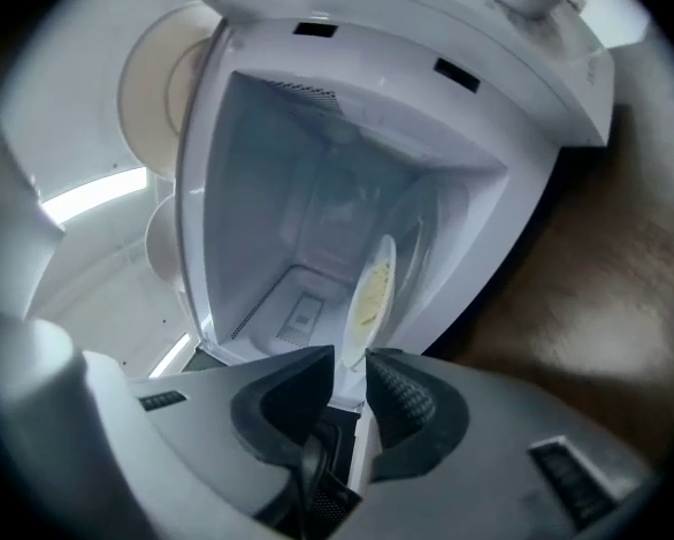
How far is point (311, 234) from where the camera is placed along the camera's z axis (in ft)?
1.238

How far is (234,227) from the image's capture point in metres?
0.151

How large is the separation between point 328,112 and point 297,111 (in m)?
0.039

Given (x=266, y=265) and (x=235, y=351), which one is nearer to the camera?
(x=235, y=351)

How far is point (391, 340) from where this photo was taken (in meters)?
0.136

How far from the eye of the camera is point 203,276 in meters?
0.140

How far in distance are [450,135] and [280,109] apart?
140 millimetres

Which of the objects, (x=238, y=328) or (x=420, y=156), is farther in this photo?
(x=238, y=328)

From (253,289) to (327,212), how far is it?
207 mm

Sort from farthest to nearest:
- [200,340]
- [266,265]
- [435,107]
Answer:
[266,265], [200,340], [435,107]

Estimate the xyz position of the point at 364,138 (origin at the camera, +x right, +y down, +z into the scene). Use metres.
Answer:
(0.026, -0.133, 0.148)

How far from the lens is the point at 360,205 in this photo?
33.3 centimetres

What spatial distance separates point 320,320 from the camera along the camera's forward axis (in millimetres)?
333

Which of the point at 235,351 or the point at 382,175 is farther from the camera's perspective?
the point at 382,175

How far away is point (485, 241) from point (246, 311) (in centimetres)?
28.7

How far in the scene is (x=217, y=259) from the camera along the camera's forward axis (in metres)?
0.146

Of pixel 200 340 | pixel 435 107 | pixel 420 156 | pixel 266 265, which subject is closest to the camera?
pixel 435 107

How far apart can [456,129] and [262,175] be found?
0.170 m

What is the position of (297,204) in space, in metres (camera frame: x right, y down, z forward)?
(-0.075, -0.122, 0.308)

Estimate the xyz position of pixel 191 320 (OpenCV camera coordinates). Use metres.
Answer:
(-0.180, 0.064, 0.180)

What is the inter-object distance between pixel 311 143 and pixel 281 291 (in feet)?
0.857

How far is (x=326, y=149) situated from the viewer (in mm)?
270

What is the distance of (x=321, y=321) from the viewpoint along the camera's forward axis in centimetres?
33.3
